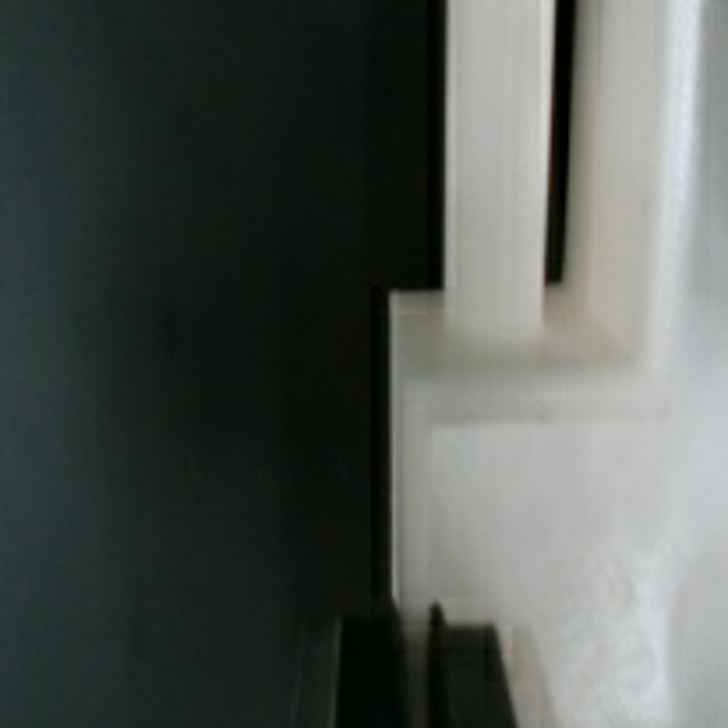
1. Could you estimate how far the spot at column 295, row 231 is from the camera, in meters? No need to be exact.
0.10
2. Need depth of the spot at column 157, row 461 from the camera. Report lengths in meters. No need to be exact.
0.11
3. Can you tell how far the spot at column 397, row 54 is from the camera, in meters? No need to be exact.
0.10
4. How far is the spot at column 231, row 217 from where the picture was taken, in meters? No need to be exact.
0.10
5. Estimate the distance from the camera to the spot at column 136, row 457. Report lengths in meters. No need to be exact.
0.11
6. From the camera, how far is the spot at column 79, row 673, in meters? No need to be exact.
0.12
